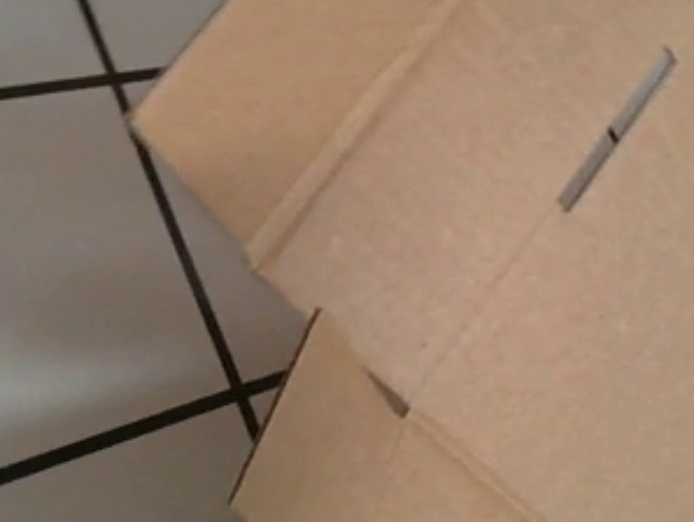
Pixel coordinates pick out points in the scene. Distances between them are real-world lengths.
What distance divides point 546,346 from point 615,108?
0.050m

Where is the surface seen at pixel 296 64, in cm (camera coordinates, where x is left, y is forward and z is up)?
(0.9, 15.3, 3.3)

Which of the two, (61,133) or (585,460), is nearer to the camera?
(585,460)

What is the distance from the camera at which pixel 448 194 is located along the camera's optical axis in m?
0.173

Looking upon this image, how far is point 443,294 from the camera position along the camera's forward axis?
0.576 ft

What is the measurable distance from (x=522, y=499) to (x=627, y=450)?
32 mm

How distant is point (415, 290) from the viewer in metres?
0.172

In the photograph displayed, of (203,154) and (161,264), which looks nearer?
(203,154)

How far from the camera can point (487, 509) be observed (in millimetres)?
189

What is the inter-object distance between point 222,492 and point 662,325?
11.6 cm

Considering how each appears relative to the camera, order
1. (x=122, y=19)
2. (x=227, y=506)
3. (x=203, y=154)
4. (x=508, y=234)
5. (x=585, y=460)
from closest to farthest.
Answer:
(x=203, y=154)
(x=508, y=234)
(x=585, y=460)
(x=227, y=506)
(x=122, y=19)

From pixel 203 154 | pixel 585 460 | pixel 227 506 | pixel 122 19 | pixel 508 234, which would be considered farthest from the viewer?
pixel 122 19

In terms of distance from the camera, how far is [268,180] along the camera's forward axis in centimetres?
15.4

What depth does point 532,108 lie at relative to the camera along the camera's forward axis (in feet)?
0.591

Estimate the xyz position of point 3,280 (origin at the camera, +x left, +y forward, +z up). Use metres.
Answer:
(0.088, 0.230, -0.005)

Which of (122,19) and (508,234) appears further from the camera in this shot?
(122,19)

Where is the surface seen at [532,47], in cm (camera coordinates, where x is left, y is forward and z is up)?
(-3.4, 17.8, 4.0)

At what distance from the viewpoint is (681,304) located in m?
0.215

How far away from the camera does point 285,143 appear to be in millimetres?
154

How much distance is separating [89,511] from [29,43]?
13.4cm

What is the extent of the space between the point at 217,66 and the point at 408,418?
74 mm

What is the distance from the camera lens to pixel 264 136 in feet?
0.499

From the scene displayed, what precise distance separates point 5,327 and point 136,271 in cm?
4.0
